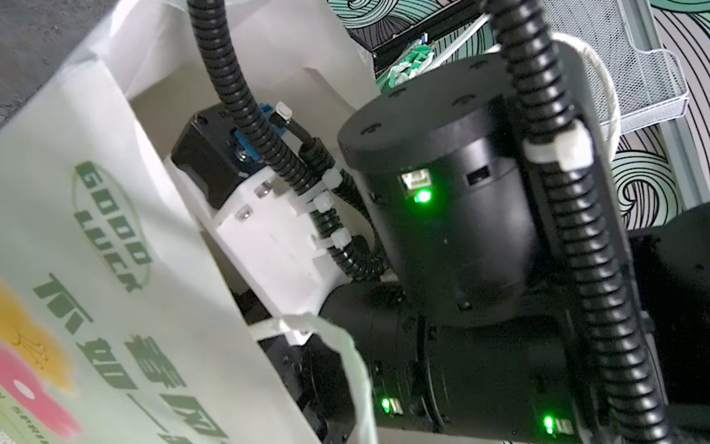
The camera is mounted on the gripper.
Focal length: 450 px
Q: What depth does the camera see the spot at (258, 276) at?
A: 18.5 centimeters from the camera.
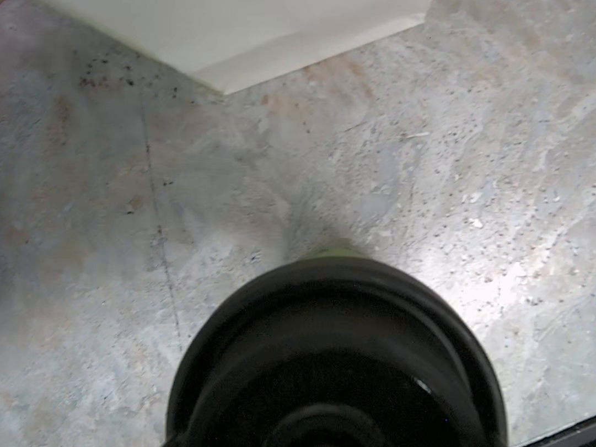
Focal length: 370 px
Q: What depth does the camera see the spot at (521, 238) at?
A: 18.6 centimeters from the camera.
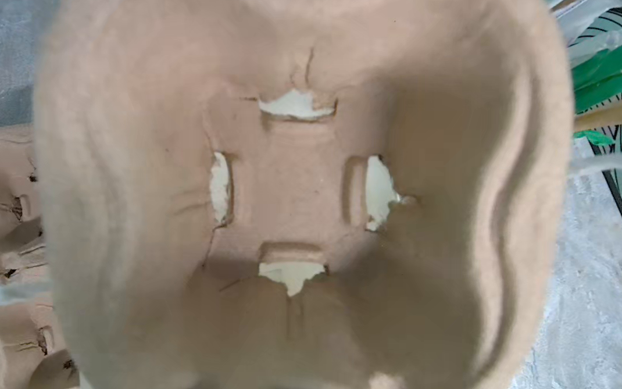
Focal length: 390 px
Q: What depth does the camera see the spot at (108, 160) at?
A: 7.4 centimeters from the camera.
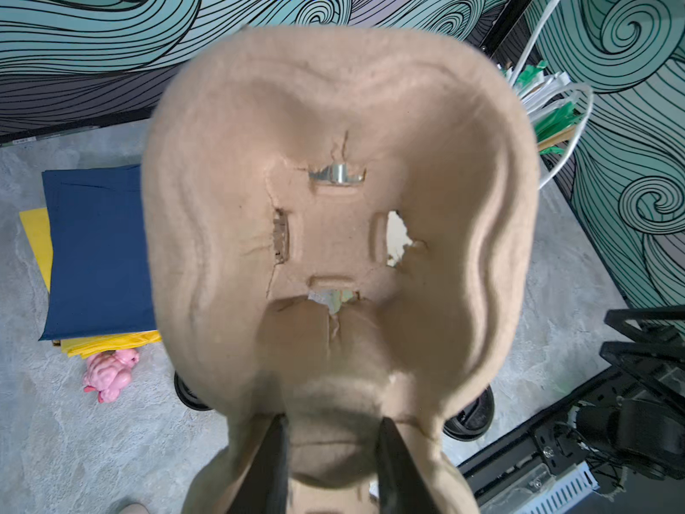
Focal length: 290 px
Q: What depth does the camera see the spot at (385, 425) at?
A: 8.6 centimeters from the camera.
